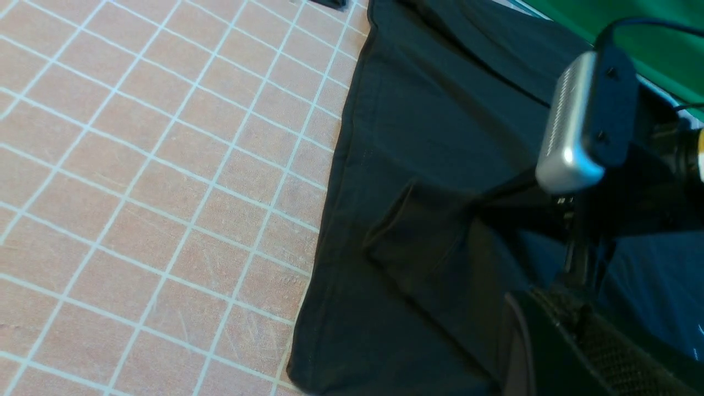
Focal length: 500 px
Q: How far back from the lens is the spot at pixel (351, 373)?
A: 35.9 cm
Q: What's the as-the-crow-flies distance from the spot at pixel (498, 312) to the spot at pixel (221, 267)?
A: 23.8 cm
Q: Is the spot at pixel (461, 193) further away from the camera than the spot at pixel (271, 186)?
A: yep
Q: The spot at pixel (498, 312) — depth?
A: 43.2 cm
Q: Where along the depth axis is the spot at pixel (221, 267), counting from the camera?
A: 35.6 cm
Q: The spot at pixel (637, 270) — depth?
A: 53.3 cm
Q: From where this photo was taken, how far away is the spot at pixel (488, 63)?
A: 58.1 cm
